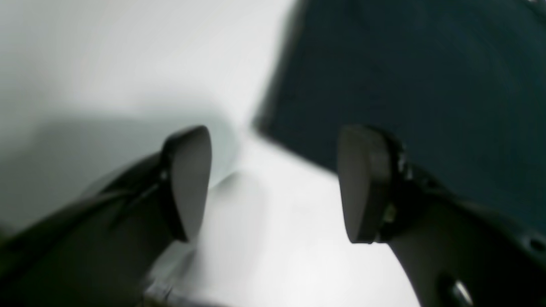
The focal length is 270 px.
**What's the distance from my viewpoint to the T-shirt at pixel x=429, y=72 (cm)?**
The T-shirt at pixel x=429, y=72 sits about 22.8 centimeters away.

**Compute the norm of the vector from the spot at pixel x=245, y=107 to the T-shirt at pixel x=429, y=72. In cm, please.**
It's about 17.3 centimeters.

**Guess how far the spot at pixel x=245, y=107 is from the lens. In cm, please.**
I'd say 15.1 centimeters.

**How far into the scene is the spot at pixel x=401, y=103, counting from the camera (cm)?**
Estimated at 20.3 centimeters.

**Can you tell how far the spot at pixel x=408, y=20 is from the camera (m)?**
Estimated at 0.236 meters.

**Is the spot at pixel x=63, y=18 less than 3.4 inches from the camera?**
No.

